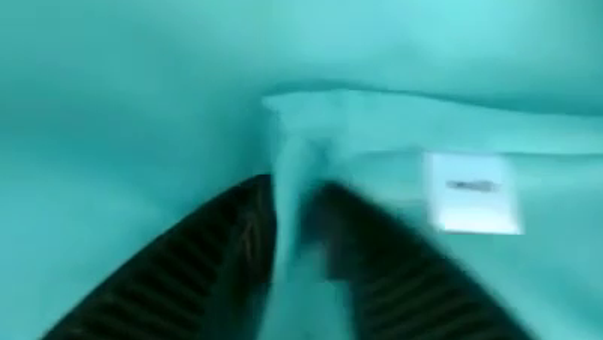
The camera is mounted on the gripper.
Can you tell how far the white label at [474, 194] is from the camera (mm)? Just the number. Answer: 141
